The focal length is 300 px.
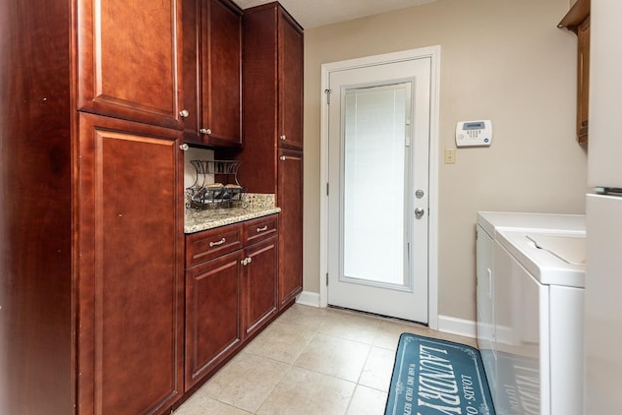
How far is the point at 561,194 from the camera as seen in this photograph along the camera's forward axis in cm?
198

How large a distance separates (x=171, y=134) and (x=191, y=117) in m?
0.58

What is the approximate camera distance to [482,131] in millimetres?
2120

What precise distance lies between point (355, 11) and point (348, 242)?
1.91 m

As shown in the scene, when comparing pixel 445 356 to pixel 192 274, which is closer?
pixel 192 274

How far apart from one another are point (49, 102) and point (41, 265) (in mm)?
580

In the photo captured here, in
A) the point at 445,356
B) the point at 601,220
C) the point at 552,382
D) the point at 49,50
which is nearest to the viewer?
the point at 601,220

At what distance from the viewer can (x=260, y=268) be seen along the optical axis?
216 centimetres

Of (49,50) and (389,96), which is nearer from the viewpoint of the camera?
(49,50)

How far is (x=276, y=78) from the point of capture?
229 cm

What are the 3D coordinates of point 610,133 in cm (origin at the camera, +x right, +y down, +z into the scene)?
(58, -14, 57)

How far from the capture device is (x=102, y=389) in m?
1.11

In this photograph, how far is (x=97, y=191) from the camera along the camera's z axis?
1069mm

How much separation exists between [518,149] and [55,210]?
8.51 ft

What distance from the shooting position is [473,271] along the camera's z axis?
222 cm

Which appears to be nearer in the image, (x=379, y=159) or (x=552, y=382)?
(x=552, y=382)

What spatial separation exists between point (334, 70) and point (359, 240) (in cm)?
149

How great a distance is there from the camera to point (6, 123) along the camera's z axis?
111cm

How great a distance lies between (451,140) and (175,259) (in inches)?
80.3

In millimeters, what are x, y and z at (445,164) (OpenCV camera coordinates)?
(1031, -327, 2255)

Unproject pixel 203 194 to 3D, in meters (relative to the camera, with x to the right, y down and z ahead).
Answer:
(-0.77, -0.10, 2.13)

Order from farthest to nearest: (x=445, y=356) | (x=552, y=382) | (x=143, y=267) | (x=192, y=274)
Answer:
(x=445, y=356)
(x=192, y=274)
(x=143, y=267)
(x=552, y=382)

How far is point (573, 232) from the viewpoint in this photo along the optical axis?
1.30 m
